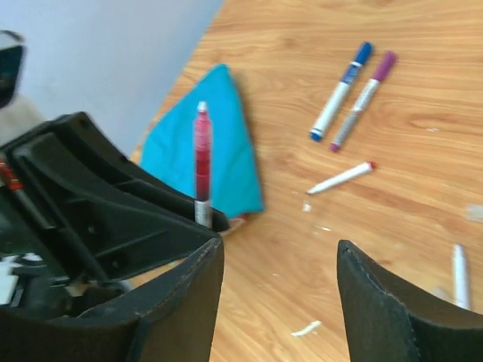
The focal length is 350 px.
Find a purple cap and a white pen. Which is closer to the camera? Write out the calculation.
Purple cap: pixel (388, 60), depth ≈ 41.6 cm
White pen: pixel (367, 167), depth ≈ 37.4 cm
Depths: 37.4 < 41.6
Closer: white pen
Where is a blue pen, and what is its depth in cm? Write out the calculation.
Location: (327, 114)
Endpoints: (314, 138), (369, 42)
Span in the image = √((369 − 314)² + (138 − 42)²) = 111 px
True span ≈ 14.3 cm
Distance = focal length × true span ÷ span in the image = 350 × 14.3 ÷ 111 = 45.1 cm
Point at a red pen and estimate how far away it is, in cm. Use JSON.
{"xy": [202, 125], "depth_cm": 18.4}
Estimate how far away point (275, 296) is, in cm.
38.6
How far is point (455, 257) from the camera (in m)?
0.292
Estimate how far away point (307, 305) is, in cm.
35.9
